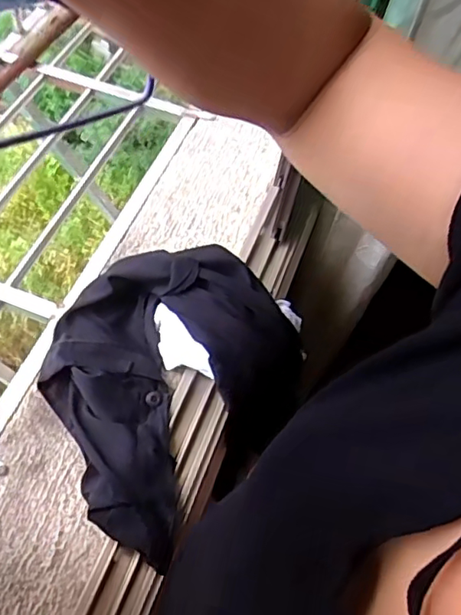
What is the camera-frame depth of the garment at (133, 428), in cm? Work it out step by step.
Opposite edges: (268, 291), (87, 518)
True size across the view ≈ 37.7 cm
Size in the image = √((268 - 87)² + (518 - 291)²) = 290 px
Focal length ≈ 560 px
Depth = focal length × true size / size in the image = 560 × 37.7 / 290 = 72.8 cm
